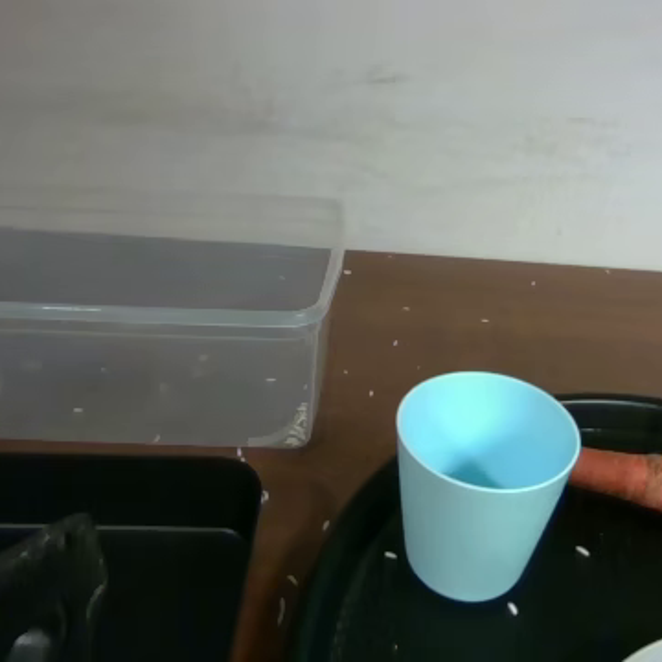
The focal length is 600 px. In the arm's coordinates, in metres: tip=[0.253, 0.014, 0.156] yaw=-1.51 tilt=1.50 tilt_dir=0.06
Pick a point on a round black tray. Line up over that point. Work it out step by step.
Round black tray: at (627, 563)
Spot straight below the gripper: below the picture
Gap right in the picture ≈ 0.124 m
Gap up in the picture ≈ 0.134 m
Picture right, in the arm's axes = (cos(yaw), sin(yaw)) = (cos(-1.51), sin(-1.51)) = (0.061, -0.998)
Picture up, in the arm's axes = (-sin(yaw), cos(yaw)) = (0.998, 0.061)
Move = gap right × picture right + gap up × picture up = 0.124 × (0.061, -0.998) + 0.134 × (0.998, 0.061) = (0.141, -0.116) m
Goal = tip + move = (0.253, 0.014) + (0.141, -0.116) = (0.394, -0.102) m
Distance to move = √(0.141² + (-0.116)²) = 0.183 m
Lined up before the move (within 0.02 m)? 0.183 ≥ 0.02, so no
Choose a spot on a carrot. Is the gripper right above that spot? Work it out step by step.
Carrot: at (657, 480)
Spot straight below the gripper: below the picture
Gap right in the picture ≈ 0.144 m
Gap up in the picture ≈ 0.167 m
Picture right, in the arm's axes = (cos(yaw), sin(yaw)) = (cos(-1.51), sin(-1.51)) = (0.061, -0.998)
Picture up, in the arm's axes = (-sin(yaw), cos(yaw)) = (0.998, 0.061)
Move = gap right × picture right + gap up × picture up = 0.144 × (0.061, -0.998) + 0.167 × (0.998, 0.061) = (0.175, -0.134) m
Goal = tip + move = (0.253, 0.014) + (0.175, -0.134) = (0.428, -0.120) m
Distance to move = √(0.175² + (-0.134)²) = 0.220 m
Lined up (within 0.02 m)? 0.220 ≥ 0.02, so no
